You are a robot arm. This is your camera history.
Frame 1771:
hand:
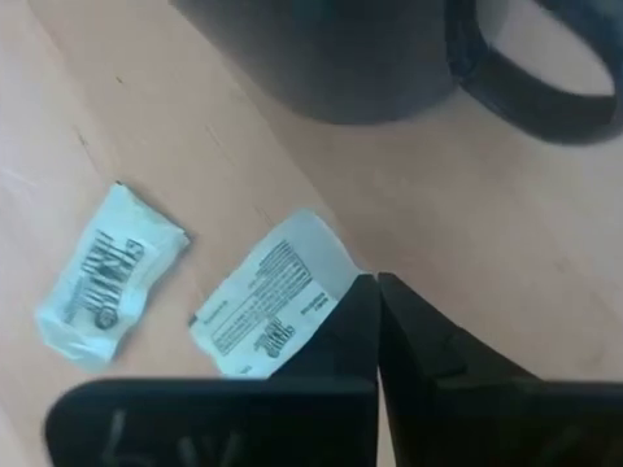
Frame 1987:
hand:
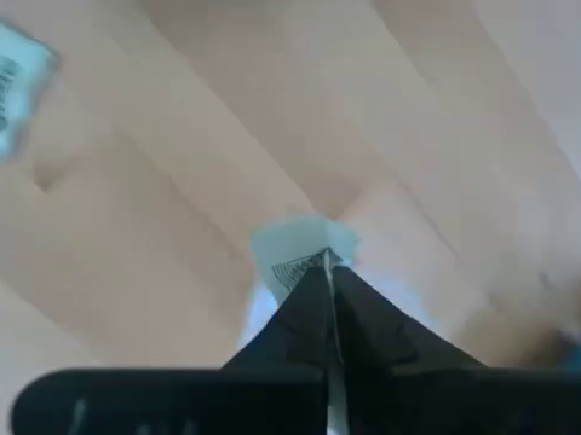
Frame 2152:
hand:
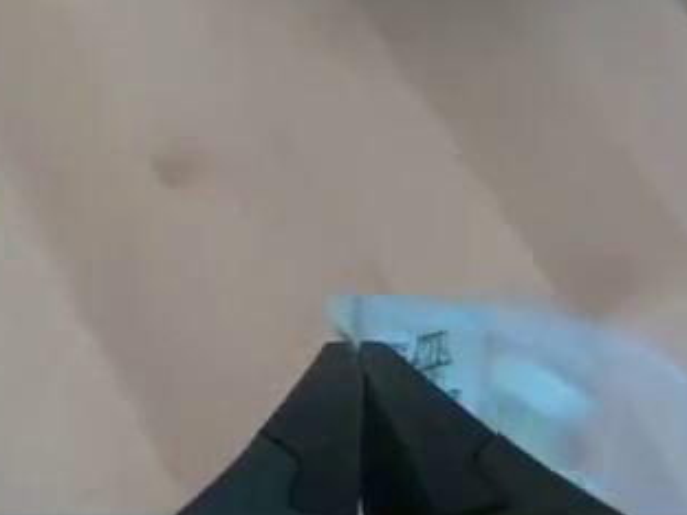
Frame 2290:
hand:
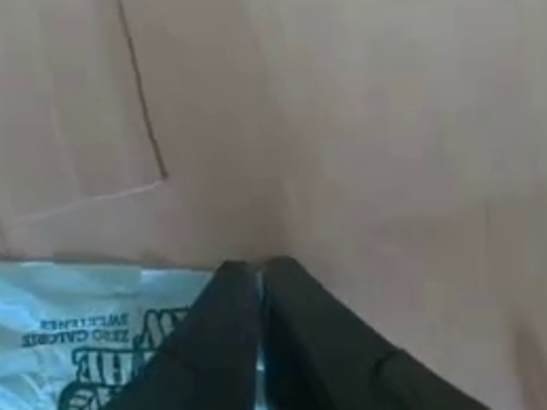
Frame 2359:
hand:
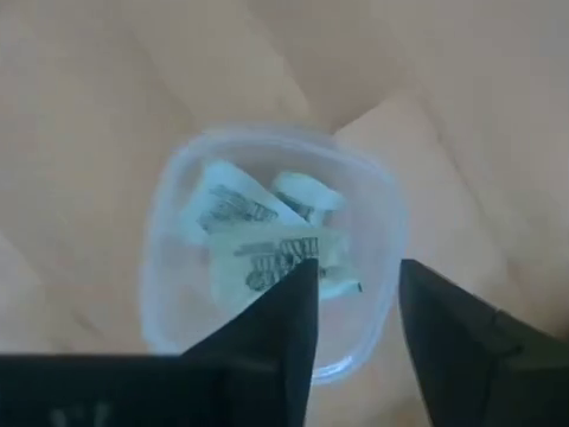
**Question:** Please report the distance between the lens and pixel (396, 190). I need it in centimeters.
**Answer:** Approximately 17.4 cm.

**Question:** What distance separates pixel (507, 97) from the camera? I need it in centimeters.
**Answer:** Approximately 17.0 cm.

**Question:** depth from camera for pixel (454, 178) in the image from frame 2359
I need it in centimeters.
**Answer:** Approximately 17.5 cm.

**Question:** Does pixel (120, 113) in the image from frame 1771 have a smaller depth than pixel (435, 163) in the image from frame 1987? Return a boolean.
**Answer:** True

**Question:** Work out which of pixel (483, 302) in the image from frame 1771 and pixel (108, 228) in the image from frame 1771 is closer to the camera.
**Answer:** Pixel (483, 302) in the image from frame 1771.

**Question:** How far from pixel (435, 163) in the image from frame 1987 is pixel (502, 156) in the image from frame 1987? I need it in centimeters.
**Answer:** Approximately 4.4 cm.

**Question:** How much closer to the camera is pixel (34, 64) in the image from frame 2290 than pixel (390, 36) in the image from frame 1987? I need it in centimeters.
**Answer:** 11.4 cm.

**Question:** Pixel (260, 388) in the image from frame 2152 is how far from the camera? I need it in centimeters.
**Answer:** Approximately 24.1 cm.

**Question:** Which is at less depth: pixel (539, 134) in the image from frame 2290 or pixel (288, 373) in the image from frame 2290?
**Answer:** Pixel (288, 373) in the image from frame 2290.

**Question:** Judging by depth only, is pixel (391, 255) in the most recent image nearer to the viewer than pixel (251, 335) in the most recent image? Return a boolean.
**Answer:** False

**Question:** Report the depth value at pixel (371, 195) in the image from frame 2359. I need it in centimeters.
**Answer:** Approximately 17.2 cm.

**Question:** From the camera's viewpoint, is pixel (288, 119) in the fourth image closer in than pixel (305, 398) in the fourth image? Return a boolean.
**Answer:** False

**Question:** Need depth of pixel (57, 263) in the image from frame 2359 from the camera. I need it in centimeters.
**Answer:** Approximately 17.5 cm.

